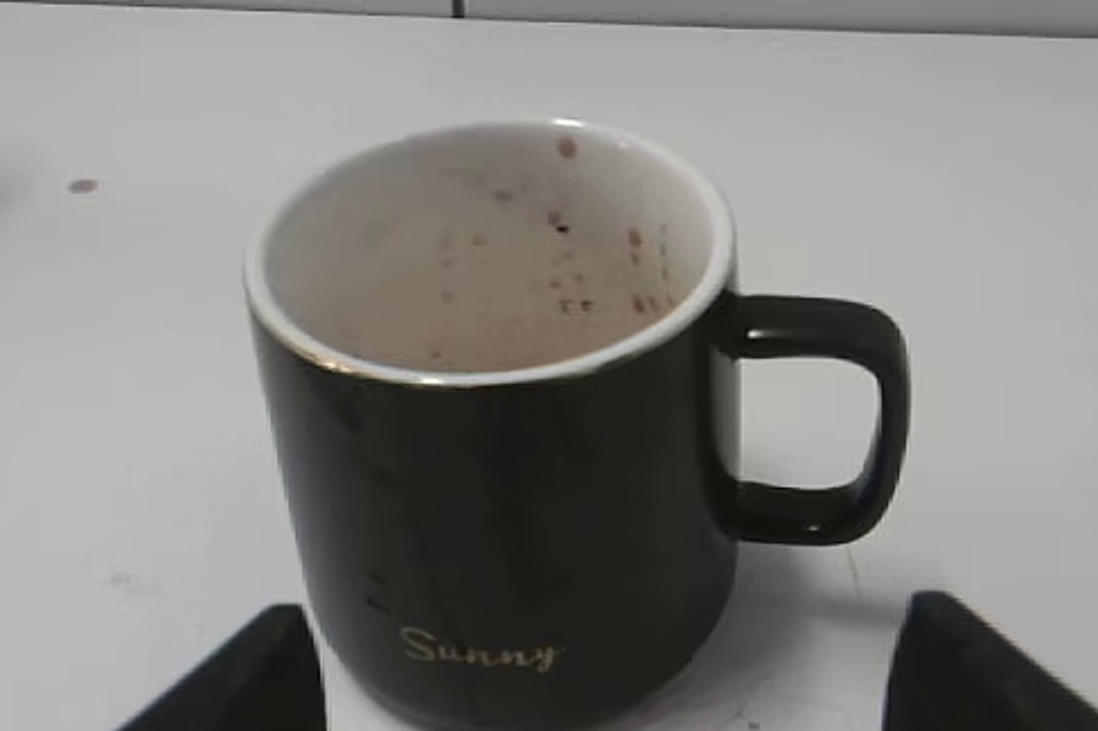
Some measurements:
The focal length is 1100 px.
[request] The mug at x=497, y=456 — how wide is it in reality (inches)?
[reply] Probably around 3.8 inches.
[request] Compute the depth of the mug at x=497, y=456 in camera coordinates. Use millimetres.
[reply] Depth: 162 millimetres.
